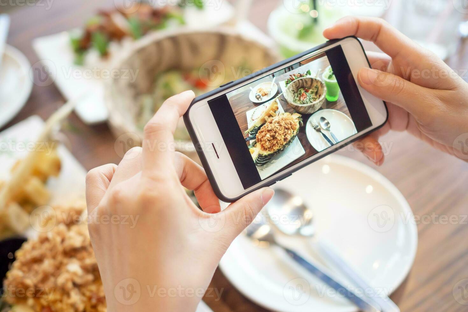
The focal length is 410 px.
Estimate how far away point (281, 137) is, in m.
0.300
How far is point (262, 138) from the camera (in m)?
0.297
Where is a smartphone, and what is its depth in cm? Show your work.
Pixel: (283, 117)
Edges: (200, 158), (369, 66)
Size in pixels = √((369 - 200)² + (158 - 66)²) = 192 px
True size ≈ 14.2 cm
Depth = focal length × true size / size in pixels = 410 × 14.2 / 192 = 30.3 cm
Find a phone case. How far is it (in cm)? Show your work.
Pixel: (241, 82)
Edges: (202, 161), (367, 58)
Size in pixels = √((367 - 202)² + (161 - 58)²) = 195 px
True size ≈ 13.7 cm
Depth = focal length × true size / size in pixels = 410 × 13.7 / 195 = 28.8 cm
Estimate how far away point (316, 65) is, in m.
0.312
